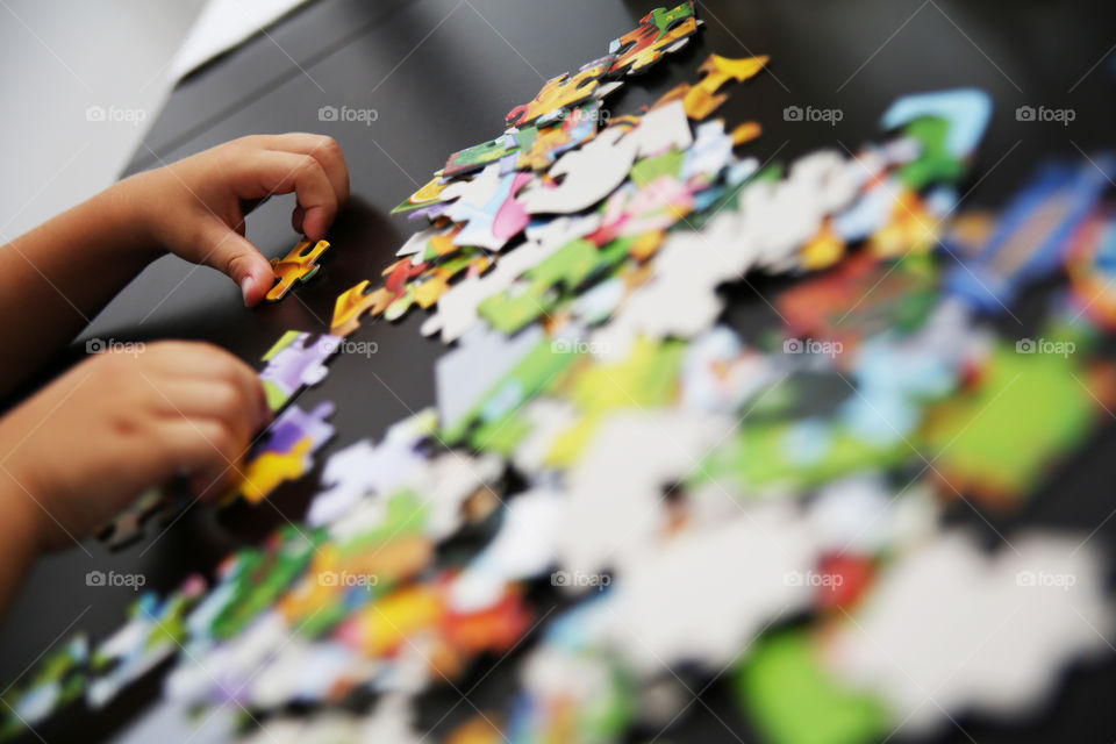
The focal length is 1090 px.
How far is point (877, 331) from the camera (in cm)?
25.4
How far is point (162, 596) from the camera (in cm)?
28.3
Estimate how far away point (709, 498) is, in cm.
24.0
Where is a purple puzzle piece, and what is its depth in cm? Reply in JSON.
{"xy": [295, 365], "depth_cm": 33.1}
